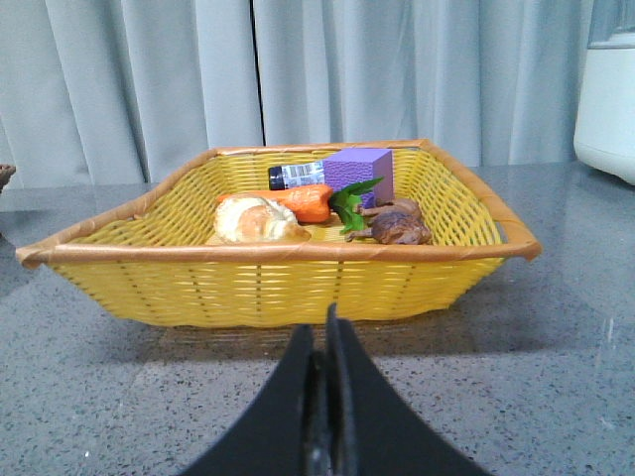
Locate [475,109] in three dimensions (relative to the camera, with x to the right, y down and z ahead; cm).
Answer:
(24.2, -17.6, 73.8)

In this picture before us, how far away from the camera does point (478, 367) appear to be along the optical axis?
28.5 centimetres

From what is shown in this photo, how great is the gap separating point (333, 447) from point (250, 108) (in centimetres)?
68.7

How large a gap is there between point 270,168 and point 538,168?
1.378ft

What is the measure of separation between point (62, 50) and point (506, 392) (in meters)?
0.731

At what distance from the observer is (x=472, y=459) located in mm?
223

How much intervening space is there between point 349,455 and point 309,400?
0.68 inches

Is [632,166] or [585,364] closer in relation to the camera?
[585,364]

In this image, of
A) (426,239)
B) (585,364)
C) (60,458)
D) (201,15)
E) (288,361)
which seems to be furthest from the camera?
(201,15)

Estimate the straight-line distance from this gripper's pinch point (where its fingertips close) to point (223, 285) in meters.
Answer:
0.170

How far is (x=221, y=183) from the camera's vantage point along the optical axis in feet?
1.964

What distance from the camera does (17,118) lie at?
75.3 centimetres

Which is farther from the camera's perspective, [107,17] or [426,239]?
[107,17]

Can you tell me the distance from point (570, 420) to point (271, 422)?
8.81 inches

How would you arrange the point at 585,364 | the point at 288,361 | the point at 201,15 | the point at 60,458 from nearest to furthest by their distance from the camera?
the point at 288,361 < the point at 60,458 < the point at 585,364 < the point at 201,15

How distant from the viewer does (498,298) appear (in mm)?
361

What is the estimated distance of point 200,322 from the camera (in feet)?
0.997

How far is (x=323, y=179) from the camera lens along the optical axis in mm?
565

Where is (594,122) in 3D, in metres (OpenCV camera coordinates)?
(0.352, -0.131, 0.619)

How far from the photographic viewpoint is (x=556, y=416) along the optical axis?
0.245 metres

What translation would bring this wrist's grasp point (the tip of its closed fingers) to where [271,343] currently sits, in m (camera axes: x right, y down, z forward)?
(-0.031, 0.045, 0.205)

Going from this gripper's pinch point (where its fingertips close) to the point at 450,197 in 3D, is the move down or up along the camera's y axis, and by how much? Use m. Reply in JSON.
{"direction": "up", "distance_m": 0.057}

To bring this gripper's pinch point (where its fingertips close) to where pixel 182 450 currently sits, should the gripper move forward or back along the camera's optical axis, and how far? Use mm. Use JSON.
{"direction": "forward", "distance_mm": 122}

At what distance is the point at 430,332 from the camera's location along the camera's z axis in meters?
0.322

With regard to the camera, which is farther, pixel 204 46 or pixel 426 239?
pixel 204 46

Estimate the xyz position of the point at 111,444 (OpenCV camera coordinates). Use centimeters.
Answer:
(-10.1, 10.9, 24.6)

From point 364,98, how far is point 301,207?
0.949ft
